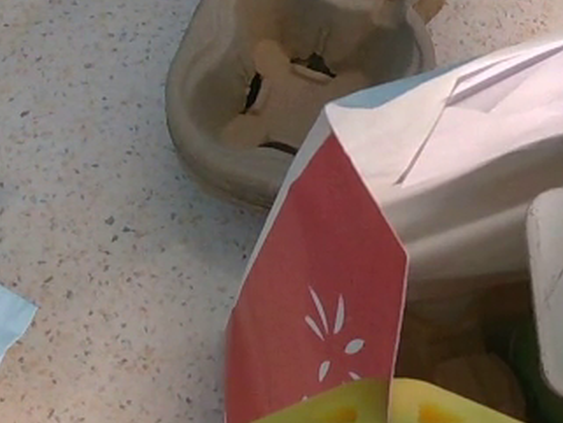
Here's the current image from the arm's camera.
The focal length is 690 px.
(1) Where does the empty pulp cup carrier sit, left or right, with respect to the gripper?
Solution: left
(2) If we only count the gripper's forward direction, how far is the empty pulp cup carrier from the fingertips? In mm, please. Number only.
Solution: 230
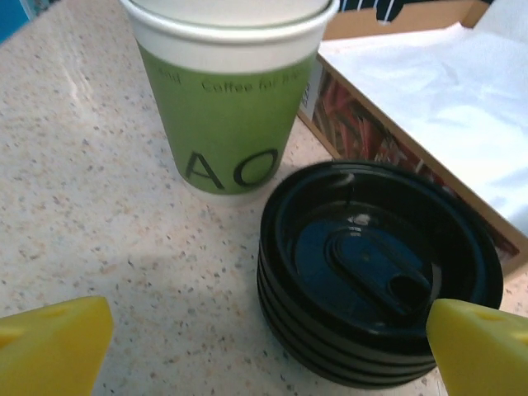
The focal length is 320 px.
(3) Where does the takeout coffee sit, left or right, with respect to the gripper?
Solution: right
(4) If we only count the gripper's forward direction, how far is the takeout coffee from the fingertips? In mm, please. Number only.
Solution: 40
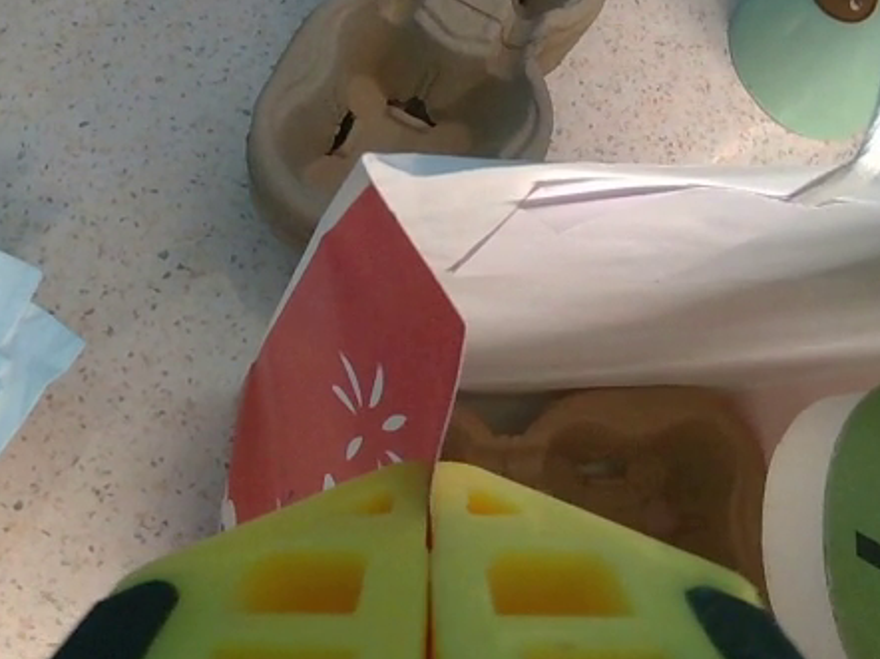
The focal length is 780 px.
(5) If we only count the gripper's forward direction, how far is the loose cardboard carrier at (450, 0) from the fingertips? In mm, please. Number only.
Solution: 239
